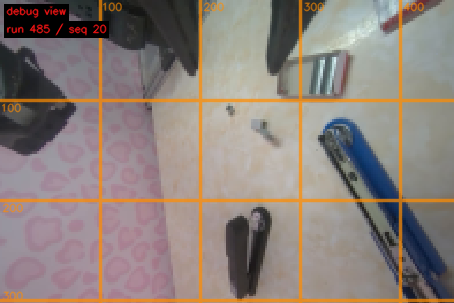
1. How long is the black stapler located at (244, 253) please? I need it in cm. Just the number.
13.3
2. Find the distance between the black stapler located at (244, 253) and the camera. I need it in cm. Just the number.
29.4
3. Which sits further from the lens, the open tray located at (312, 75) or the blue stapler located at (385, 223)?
open tray
